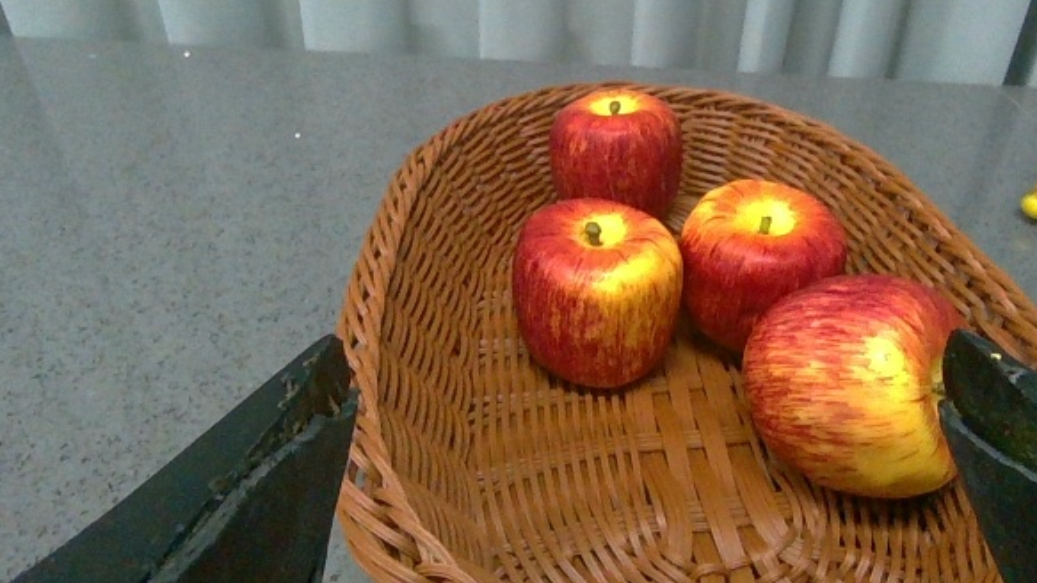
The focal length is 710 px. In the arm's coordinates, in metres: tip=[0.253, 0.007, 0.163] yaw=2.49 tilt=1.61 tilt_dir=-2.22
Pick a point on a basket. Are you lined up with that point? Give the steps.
Basket: pixel (445, 470)
Spot straight below the gripper: below the image
Gap right in the image ≈ -0.045 m
Gap up in the image ≈ 0.082 m
Image right, in the arm's axes = (cos(yaw), sin(yaw)) = (cos(2.49), sin(2.49)) = (-0.795, 0.606)
Image up, in the arm's axes = (-sin(yaw), cos(yaw)) = (-0.606, -0.795)
Move = gap right * image right + gap up * image up = -0.045 * (-0.795, 0.606) + 0.082 * (-0.606, -0.795) = (-0.014, -0.092) m
Target = tip + move = (0.253, 0.007) + (-0.014, -0.092) = (0.239, -0.085) m
Length of the move = sqrt((-0.014)^2 + (-0.092)^2) = 0.093 m
Lined up (within 0.02 m)? 0.093 >= 0.02, so no
